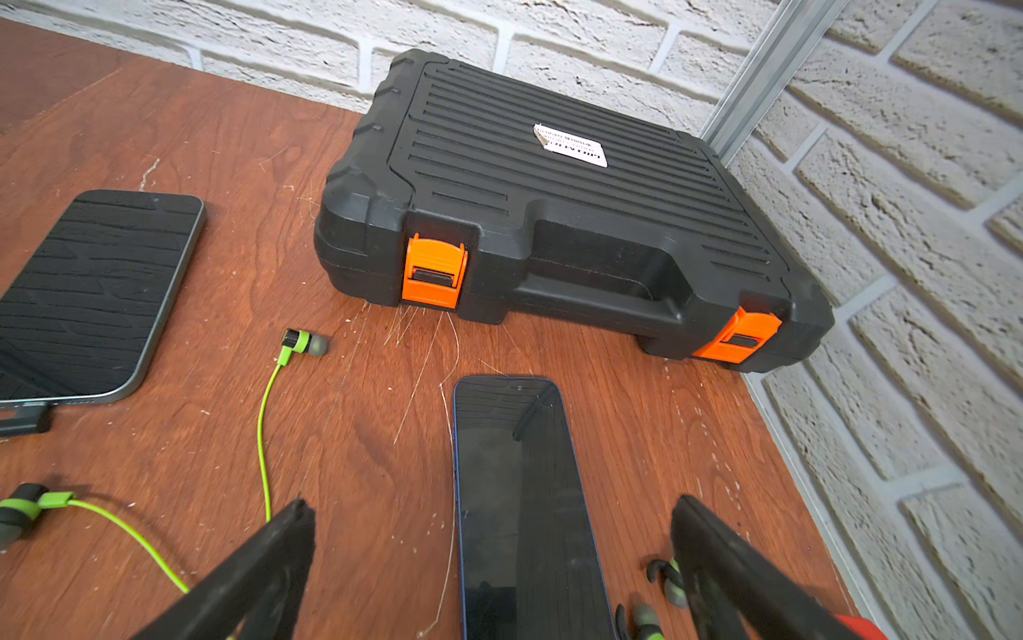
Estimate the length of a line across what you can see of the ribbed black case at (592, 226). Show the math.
True span ≈ 35.0 cm
Edges: (338, 161), (822, 285)
Span in the image = √((822 - 338)² + (285 - 161)²) = 500 px
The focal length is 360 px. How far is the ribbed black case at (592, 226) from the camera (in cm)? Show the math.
Depth = focal length × true span / span in the image = 360 × 35.0 / 500 = 25.2 cm
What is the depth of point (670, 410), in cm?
25.9
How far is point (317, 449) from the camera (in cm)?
18.2
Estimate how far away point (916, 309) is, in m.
0.24
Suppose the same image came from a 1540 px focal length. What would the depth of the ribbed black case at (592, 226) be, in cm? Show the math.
Depth = focal length × true span / span in the image = 1540 × 35.0 / 500 = 107.8 cm
